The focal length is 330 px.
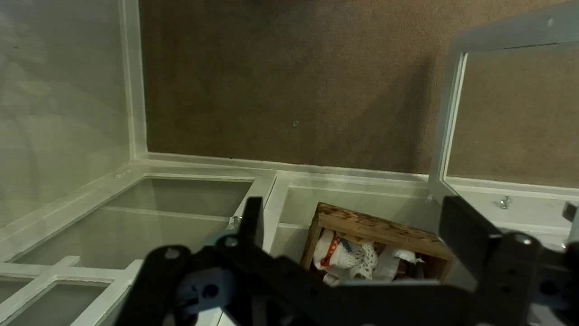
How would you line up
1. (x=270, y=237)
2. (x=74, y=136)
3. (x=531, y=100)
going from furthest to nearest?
(x=531, y=100), (x=74, y=136), (x=270, y=237)

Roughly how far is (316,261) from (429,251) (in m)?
0.24

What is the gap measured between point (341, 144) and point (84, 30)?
33.82 inches

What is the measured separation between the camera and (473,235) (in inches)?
5.20

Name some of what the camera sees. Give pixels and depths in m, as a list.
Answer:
- brown floor (281, 90): 1.169 m

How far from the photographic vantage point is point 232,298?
0.12 m

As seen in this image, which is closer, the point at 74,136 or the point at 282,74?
the point at 74,136

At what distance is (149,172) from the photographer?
3.799 ft

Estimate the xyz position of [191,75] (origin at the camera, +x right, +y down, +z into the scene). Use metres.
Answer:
(-0.359, -0.320, 1.187)

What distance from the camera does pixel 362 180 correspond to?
44.98 inches

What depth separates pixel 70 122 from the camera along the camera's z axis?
90.1 centimetres

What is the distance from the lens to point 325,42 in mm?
1104

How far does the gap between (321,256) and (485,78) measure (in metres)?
0.81

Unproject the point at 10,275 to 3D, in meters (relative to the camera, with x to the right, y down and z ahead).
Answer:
(-0.494, 0.194, 0.584)

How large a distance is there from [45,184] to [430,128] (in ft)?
3.78

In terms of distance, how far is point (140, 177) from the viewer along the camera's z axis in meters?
1.11

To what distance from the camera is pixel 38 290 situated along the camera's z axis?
0.55m

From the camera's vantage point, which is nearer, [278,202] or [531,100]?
[278,202]
